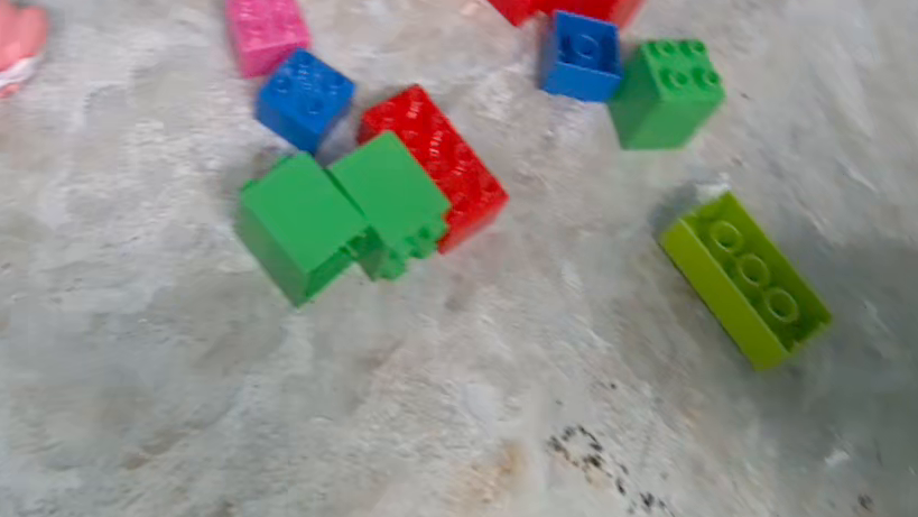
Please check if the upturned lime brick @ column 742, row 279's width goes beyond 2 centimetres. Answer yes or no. Yes
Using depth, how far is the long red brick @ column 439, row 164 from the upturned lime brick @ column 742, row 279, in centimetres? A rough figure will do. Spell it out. Thirteen centimetres
